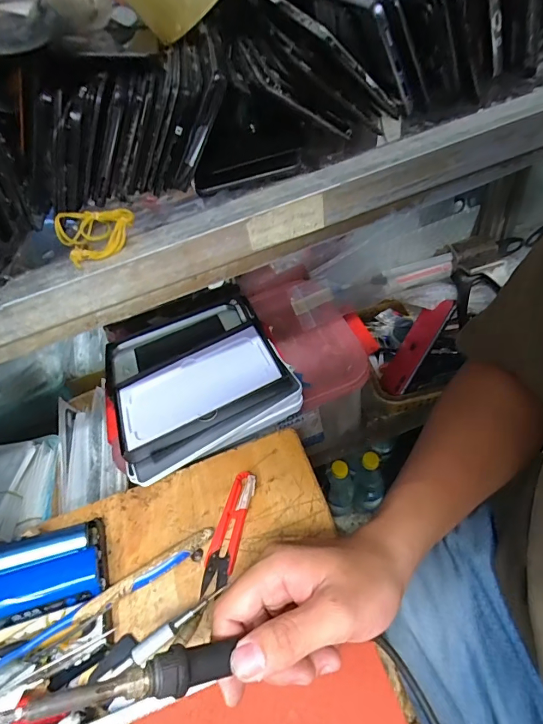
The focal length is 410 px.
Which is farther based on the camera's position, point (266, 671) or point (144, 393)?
point (144, 393)

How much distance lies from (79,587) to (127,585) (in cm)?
3.6

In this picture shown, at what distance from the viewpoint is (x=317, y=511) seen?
35.4 centimetres

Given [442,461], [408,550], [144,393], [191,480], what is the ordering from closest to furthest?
1. [408,550]
2. [442,461]
3. [191,480]
4. [144,393]

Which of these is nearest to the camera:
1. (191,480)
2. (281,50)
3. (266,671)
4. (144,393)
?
(266,671)

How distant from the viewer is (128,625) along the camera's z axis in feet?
1.071

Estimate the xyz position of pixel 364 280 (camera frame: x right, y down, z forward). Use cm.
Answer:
(12.9, -11.3, 57.0)

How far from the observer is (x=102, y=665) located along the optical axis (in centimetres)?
31.1

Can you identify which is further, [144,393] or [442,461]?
[144,393]

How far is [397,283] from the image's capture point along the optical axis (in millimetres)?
582

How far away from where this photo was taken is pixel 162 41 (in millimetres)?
296

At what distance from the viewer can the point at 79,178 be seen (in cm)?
25.4

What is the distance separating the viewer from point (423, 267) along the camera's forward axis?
576 mm

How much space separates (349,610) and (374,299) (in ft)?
1.438

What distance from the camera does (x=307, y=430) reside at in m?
0.520

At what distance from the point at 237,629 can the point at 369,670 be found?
0.100 m

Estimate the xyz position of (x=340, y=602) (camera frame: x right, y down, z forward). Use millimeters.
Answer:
(39, 136, 237)

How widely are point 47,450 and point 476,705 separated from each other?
56.0 cm

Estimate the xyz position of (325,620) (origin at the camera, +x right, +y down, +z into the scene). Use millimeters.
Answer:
(30, 143, 232)

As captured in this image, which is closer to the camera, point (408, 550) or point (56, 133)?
point (56, 133)

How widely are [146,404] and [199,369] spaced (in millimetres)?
68

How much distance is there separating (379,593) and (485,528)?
0.248m

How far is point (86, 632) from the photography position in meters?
0.323
